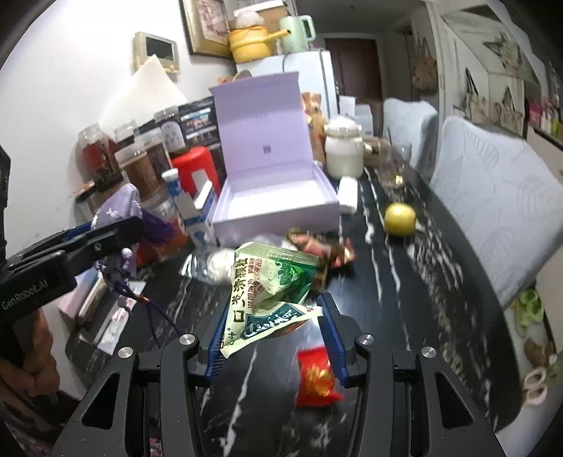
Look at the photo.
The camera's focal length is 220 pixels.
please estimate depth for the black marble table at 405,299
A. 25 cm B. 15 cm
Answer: A
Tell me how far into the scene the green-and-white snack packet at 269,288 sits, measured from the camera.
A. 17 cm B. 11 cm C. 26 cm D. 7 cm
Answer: B
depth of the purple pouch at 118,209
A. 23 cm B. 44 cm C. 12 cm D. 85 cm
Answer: C
